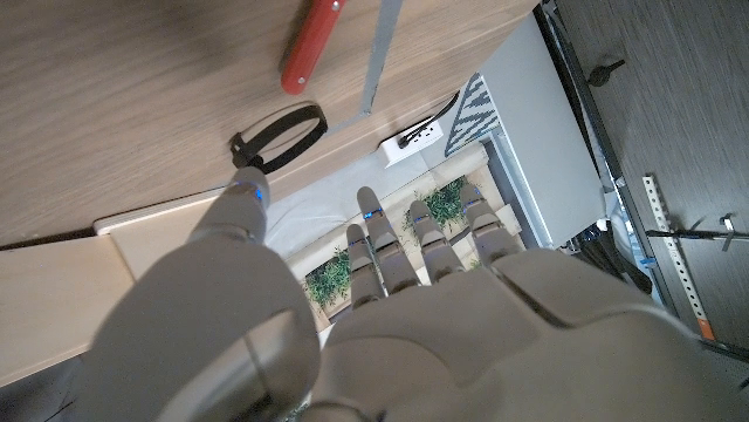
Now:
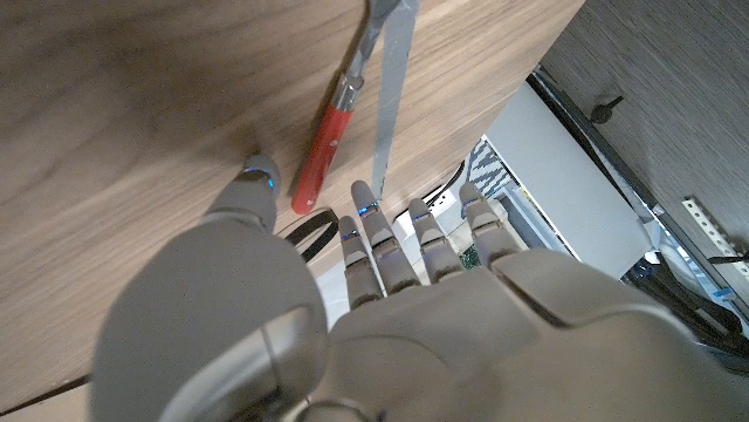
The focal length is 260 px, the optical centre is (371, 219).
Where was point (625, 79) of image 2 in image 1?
[633, 40]
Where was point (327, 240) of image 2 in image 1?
[312, 141]
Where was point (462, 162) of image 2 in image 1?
[456, 95]
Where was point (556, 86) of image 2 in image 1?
[565, 35]
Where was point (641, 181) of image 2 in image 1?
[615, 151]
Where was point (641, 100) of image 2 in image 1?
[640, 67]
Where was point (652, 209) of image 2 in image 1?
[615, 180]
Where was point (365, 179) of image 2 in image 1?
[357, 80]
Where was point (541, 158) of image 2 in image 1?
[531, 113]
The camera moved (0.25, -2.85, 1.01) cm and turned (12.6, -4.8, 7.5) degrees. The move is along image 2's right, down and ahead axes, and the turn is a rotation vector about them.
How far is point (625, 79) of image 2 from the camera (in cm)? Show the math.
Same point in image 1: (633, 40)
Lens distortion: small, but non-square pixels can throw off triangulation
Depth by eye: about 122.3 cm
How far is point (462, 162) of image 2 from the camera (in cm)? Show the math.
Same point in image 1: (456, 95)
Lens distortion: small, but non-square pixels can throw off triangulation
Depth by eye: about 54.2 cm
